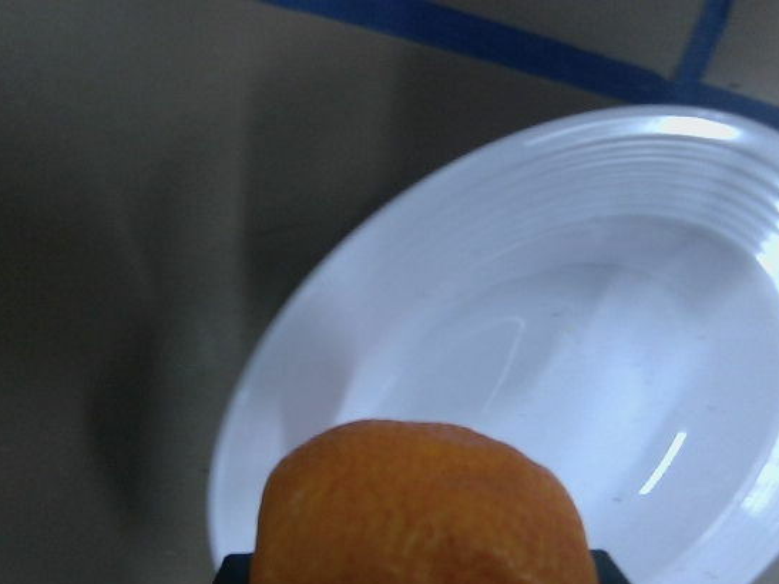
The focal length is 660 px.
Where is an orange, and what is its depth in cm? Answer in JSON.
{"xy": [423, 554], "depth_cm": 11.2}
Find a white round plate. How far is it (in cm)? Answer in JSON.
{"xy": [586, 295], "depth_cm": 21.3}
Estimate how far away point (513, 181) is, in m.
0.172
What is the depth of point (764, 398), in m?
0.229
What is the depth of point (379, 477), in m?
0.123
